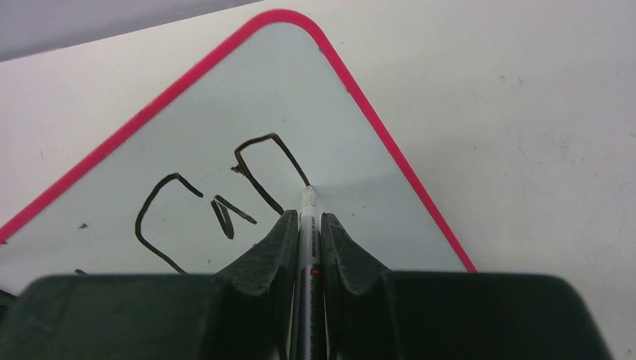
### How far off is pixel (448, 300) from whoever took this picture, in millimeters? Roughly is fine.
About 31 mm.

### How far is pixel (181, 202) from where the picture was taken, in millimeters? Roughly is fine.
About 195 mm.

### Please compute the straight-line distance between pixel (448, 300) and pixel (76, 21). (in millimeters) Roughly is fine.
About 667 mm.

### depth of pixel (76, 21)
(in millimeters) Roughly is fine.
About 506 mm.

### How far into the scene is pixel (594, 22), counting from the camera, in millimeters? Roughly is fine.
About 323 mm.

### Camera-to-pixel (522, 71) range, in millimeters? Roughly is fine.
About 329 mm.

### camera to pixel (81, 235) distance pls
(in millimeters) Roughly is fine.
About 191 mm.

